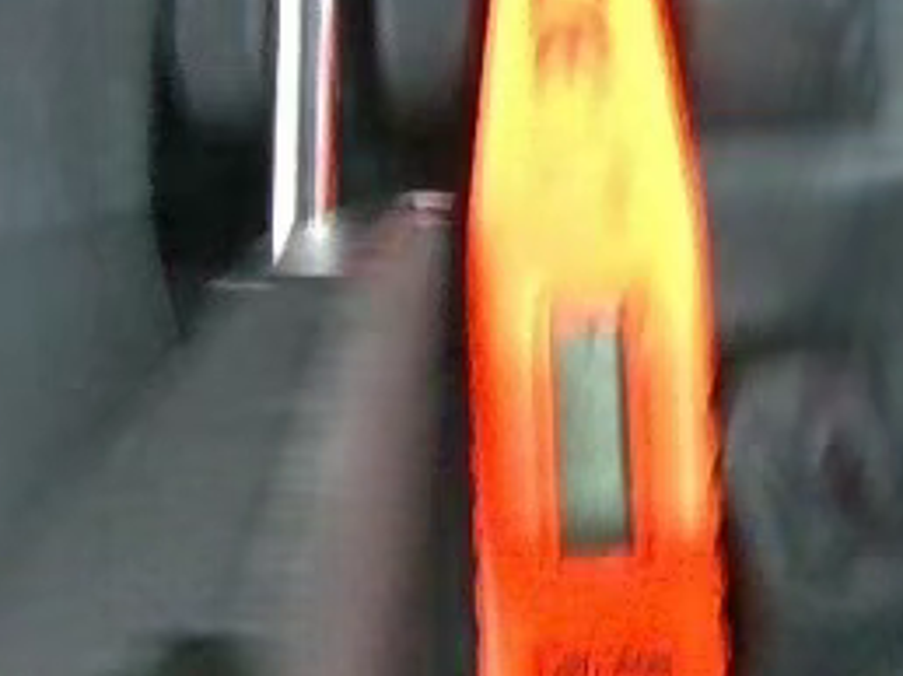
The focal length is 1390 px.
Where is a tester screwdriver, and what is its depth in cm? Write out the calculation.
Pixel: (593, 373)
Edges: (470, 201), (701, 189)
Size in pixels = √((701 - 470)² + (201 - 189)²) = 231 px
Physical size ≈ 1.7 cm
Depth = focal length · physical size / size in pixels = 1390 · 1.7 / 231 = 10.2 cm
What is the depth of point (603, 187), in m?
0.102
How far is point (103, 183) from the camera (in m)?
0.102
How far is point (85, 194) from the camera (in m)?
0.102
